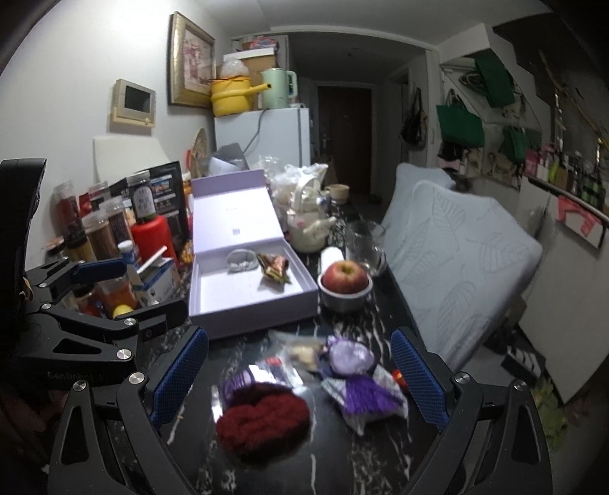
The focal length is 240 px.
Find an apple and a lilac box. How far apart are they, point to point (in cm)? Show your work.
Apple: pixel (343, 277), depth ≈ 38.2 cm
Lilac box: pixel (233, 215), depth ≈ 59.9 cm
Difference in the image plane ≈ 28.8 cm
Depth difference = 59.9 - 38.2 = 21.7 cm
Total distance = √(difference in the image plane² + depth difference²) = √(28.8² + 21.7²) = 36.1 cm
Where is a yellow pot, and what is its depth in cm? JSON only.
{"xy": [231, 95], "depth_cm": 93.9}
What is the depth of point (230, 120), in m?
1.047
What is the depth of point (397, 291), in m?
0.467
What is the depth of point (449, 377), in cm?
6.7
